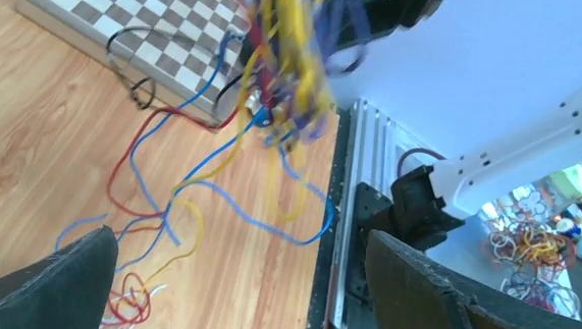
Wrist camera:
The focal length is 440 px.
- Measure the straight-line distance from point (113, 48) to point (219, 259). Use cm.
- approx. 28.8 cm
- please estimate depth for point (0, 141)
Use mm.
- approx. 408 mm
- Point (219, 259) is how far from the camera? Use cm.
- approx. 49.3 cm
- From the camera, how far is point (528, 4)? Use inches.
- approx. 27.9 in
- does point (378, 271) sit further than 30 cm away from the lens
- nope
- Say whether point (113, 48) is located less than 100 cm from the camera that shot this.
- yep
